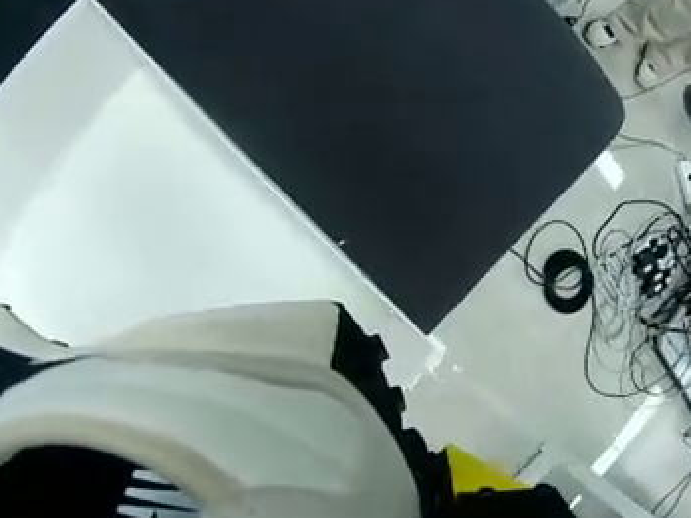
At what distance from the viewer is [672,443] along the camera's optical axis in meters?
1.284

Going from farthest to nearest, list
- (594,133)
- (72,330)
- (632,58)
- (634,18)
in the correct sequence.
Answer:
(632,58) → (634,18) → (594,133) → (72,330)

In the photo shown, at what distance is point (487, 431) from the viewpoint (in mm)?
1201

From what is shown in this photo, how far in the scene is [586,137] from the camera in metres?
0.407

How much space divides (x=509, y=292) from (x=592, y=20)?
1.105 m

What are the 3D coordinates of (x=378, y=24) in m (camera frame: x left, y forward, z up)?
(-0.026, 0.386, 0.244)

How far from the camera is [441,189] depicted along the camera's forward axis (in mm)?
394

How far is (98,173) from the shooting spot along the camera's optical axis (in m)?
0.358

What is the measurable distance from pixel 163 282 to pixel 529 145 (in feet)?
1.276

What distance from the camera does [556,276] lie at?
1212mm

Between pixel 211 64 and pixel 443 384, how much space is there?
3.539 ft

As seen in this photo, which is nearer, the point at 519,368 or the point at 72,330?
the point at 72,330

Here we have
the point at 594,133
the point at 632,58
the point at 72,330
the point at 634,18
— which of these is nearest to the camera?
the point at 72,330

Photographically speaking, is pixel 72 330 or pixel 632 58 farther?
pixel 632 58

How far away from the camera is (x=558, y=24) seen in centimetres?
40.3

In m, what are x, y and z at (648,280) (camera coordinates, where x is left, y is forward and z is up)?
(-1.081, 1.221, -0.054)

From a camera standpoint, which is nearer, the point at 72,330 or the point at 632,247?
the point at 72,330

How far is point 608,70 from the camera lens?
3.975ft

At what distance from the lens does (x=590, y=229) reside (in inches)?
48.11

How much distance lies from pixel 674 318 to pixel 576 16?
1.174 meters

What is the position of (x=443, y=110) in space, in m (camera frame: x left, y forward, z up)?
(-0.094, 0.392, 0.151)

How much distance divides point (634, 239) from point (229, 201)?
1423 millimetres

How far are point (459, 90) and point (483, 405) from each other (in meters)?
1.070
